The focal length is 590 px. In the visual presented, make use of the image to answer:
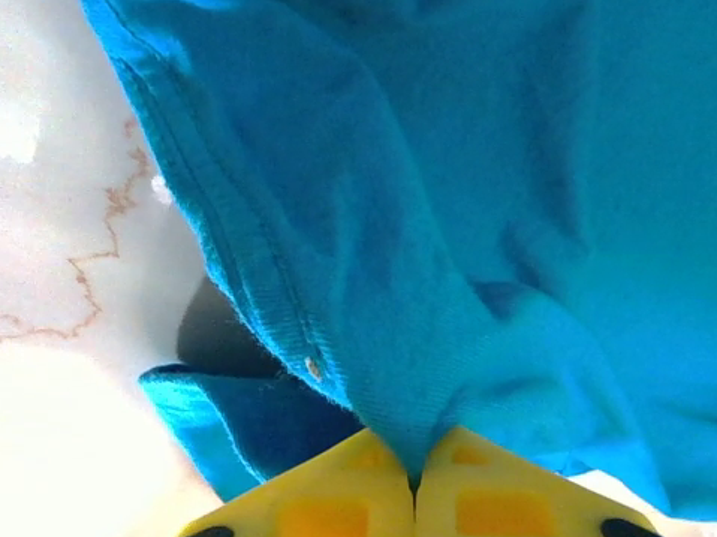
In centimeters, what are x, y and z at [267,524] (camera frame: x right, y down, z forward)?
(-1.0, 2.8, 6.6)

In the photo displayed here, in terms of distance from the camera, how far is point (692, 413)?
0.274 meters

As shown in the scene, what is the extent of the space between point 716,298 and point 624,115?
4.24 inches

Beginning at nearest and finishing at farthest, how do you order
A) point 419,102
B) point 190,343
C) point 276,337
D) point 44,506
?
point 276,337 < point 419,102 < point 190,343 < point 44,506

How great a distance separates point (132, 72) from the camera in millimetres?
118

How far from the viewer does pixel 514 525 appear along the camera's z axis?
72 mm

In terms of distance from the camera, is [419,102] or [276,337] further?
[419,102]

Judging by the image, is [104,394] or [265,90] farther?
[104,394]

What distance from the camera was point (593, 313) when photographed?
0.204 metres

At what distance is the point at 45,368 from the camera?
0.549 ft

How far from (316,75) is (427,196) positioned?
0.046 meters

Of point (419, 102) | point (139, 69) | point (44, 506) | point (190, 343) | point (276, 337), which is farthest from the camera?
point (44, 506)

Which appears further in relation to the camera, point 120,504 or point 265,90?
point 120,504

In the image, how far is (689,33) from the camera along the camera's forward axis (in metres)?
0.153

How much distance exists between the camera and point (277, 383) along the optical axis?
17.7 cm

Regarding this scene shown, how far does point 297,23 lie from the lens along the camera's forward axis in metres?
0.123

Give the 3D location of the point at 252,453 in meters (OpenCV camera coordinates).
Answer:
(-0.030, 0.053, 0.176)

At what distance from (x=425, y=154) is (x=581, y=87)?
0.149 ft

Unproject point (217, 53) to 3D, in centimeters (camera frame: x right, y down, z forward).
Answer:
(-2.8, -4.3, 11.8)

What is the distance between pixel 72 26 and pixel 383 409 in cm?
9.5

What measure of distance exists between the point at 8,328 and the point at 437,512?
13.2 centimetres

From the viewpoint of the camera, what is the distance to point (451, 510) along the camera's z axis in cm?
6.8

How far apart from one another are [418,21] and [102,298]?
0.105 metres
